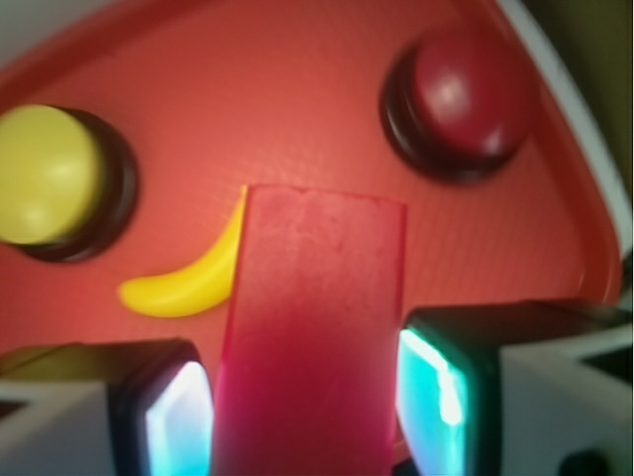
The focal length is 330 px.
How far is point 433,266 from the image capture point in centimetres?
18.9

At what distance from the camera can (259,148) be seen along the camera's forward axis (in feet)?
0.62

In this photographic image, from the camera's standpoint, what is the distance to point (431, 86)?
16.4cm

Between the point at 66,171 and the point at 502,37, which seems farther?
the point at 502,37

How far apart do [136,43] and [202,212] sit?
0.380 feet

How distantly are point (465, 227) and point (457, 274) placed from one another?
1.11 inches

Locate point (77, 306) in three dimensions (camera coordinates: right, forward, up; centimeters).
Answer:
(-12.7, 17.8, -3.6)

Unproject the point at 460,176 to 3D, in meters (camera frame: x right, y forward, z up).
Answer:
(0.094, 0.190, 0.039)

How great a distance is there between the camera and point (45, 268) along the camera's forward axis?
17.9 cm

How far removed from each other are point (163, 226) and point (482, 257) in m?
0.19

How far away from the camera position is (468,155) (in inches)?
6.86

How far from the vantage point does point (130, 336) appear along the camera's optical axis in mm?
178

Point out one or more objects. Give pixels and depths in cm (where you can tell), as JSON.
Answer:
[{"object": "banana", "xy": [189, 283], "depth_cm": 16.5}, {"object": "red button", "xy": [458, 97], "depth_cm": 16.4}, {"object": "red block", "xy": [315, 328]}]

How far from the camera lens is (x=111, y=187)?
0.552ft

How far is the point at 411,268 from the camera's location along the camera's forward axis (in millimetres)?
189

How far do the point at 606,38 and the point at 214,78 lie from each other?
255mm
